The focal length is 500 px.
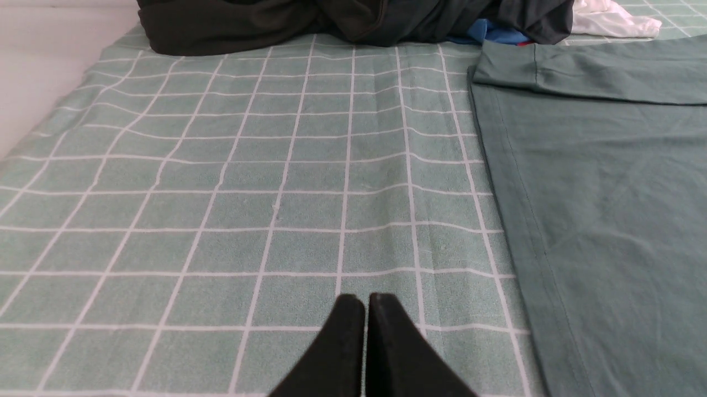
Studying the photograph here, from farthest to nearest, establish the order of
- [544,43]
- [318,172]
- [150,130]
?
[544,43], [150,130], [318,172]

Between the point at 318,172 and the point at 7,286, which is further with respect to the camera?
the point at 318,172

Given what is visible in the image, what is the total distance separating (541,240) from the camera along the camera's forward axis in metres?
0.32

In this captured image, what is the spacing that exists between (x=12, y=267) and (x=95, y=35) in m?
0.45

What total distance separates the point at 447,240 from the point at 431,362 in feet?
0.78

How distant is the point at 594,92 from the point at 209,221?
355 millimetres

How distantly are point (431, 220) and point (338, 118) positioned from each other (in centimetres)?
15.7

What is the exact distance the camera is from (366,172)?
0.38 meters

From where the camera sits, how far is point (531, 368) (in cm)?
24.7

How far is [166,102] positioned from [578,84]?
0.39 metres

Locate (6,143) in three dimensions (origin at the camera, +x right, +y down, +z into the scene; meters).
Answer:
(-0.309, -0.054, 0.442)

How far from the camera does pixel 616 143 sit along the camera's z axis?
15.65 inches

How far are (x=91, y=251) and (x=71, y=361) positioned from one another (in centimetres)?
8.3

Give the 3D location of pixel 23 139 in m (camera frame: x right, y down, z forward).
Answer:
(-0.279, -0.055, 0.421)

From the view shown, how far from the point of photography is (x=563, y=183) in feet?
1.18

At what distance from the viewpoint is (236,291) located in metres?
0.29

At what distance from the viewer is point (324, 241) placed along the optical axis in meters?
0.32

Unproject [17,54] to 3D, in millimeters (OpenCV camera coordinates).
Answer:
(-409, -182, 605)

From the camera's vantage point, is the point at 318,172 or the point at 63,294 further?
the point at 318,172

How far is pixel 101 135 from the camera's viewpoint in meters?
0.42

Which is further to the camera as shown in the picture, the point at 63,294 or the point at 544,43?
the point at 544,43

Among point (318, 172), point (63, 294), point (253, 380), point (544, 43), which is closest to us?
point (253, 380)

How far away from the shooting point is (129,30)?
0.66m
